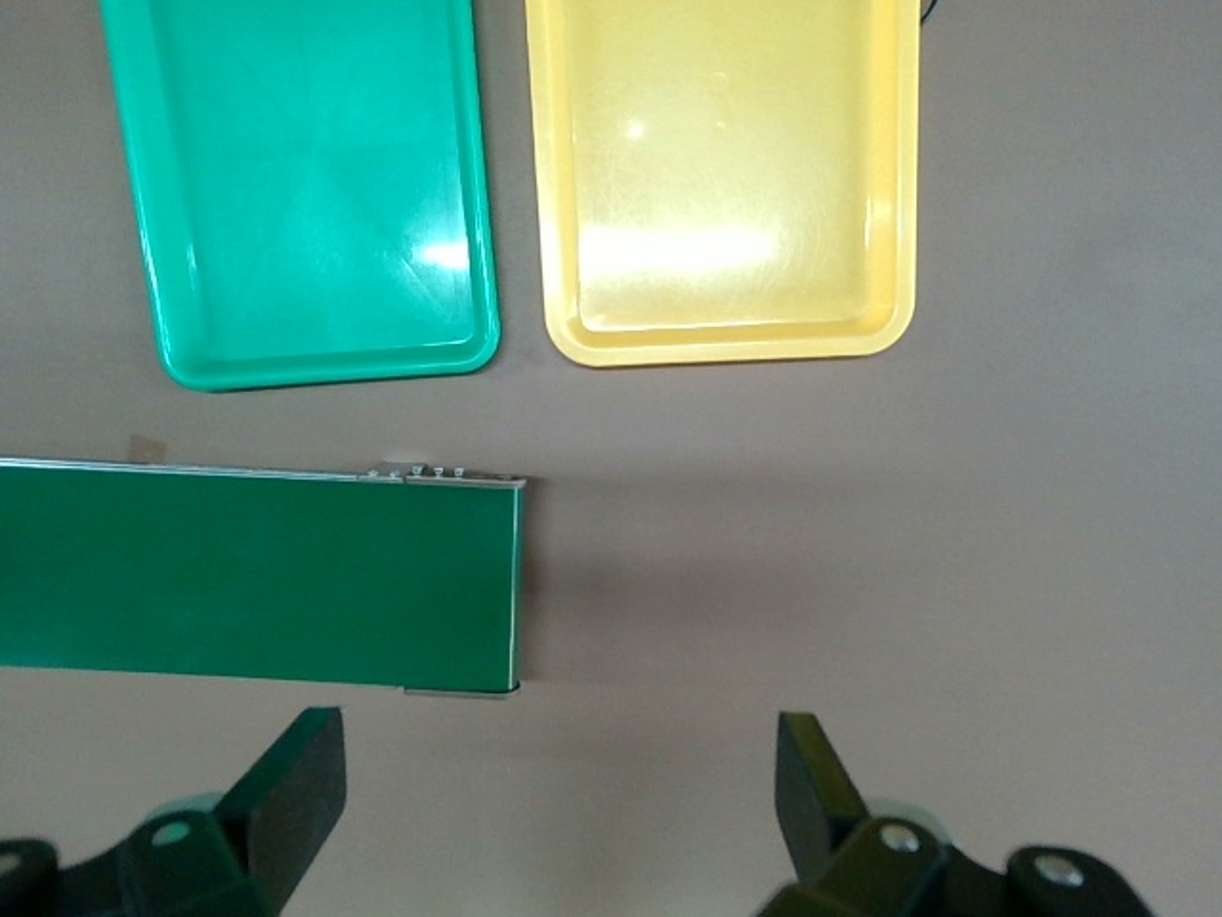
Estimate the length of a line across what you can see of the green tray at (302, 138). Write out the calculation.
True span ≈ 25.0 cm
Opposite edges: (133, 199), (483, 169)
Apparent span = √((483 - 133)² + (199 - 169)²) = 351 px
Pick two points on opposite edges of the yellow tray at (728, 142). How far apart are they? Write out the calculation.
True span ≈ 26.4 cm
Opposite edges: (539, 183), (915, 183)
Apparent span = 915 - 539 = 376 px
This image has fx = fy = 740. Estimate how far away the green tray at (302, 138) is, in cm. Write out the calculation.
Depth = focal length · true span / apparent span = 740 · 25.0 / 351 = 52.7 cm
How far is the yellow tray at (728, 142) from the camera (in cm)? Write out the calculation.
Depth = focal length · true span / apparent span = 740 · 26.4 / 376 = 52.0 cm
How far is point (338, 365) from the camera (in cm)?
54.6
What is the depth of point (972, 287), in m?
0.55
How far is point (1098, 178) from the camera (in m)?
0.53
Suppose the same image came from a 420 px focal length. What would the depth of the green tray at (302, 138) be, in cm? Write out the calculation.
Depth = focal length · true span / apparent span = 420 · 25.0 / 351 = 29.9 cm
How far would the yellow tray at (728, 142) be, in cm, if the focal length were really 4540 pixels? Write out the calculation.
Depth = focal length · true span / apparent span = 4540 · 26.4 / 376 = 318.8 cm
